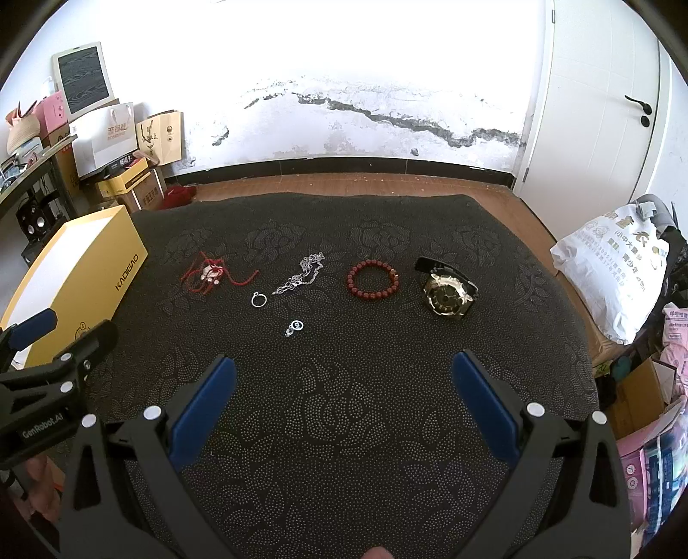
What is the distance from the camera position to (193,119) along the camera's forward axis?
1.24 m

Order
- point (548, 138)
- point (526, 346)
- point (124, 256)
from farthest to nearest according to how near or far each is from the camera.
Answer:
point (548, 138)
point (124, 256)
point (526, 346)

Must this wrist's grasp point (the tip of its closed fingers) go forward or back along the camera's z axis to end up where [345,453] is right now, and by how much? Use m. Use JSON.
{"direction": "forward", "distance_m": 0.066}

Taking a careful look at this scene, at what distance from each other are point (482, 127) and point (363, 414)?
1.78m

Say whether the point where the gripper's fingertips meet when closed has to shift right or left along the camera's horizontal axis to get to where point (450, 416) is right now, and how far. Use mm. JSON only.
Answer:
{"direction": "right", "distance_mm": 99}

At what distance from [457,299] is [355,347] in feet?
0.40

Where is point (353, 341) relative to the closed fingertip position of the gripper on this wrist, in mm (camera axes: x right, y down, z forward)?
(7, 27, 146)

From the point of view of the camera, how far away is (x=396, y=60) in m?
1.07

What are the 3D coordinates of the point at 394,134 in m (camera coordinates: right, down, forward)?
(0.295, -0.894, 1.411)

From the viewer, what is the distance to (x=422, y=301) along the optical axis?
312 mm

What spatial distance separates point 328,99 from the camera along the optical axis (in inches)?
49.36

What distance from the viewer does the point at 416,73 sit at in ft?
3.66

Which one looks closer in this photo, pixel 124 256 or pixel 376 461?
pixel 376 461

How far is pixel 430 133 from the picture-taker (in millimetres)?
1387

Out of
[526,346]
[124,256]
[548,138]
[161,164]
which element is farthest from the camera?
[161,164]

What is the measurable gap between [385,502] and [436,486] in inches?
1.83

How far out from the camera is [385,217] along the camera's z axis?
43.5cm

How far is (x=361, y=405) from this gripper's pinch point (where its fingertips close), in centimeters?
12.6

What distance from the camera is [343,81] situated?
3.838 ft

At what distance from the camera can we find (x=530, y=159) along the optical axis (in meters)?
1.27

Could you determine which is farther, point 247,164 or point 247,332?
point 247,164

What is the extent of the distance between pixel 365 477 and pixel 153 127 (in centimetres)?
188.4

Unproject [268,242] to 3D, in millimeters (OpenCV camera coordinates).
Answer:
(-119, -60, 390)

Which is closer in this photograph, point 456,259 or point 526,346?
point 526,346

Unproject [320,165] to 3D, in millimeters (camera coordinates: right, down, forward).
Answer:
(-157, -734, 1548)

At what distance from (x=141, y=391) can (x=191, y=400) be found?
0.25 m

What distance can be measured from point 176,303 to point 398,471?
0.33 m
